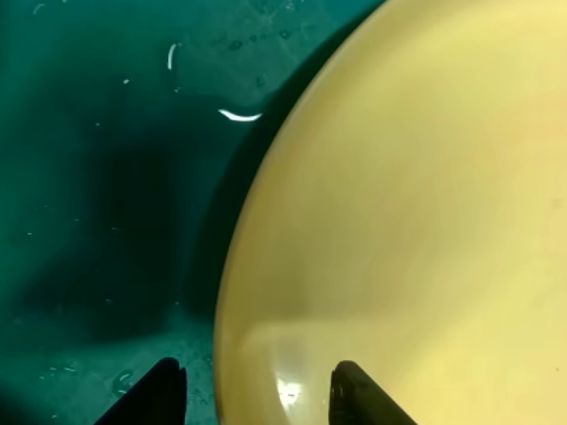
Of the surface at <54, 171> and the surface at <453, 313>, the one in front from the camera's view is the surface at <54, 171>.
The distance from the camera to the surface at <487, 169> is 12 cm.
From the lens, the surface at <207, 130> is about 10 cm away.
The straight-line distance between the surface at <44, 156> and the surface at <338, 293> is 8 cm.
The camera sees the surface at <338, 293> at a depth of 11 cm.
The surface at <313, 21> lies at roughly 10 cm from the camera.
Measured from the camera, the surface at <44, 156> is 10 cm away.
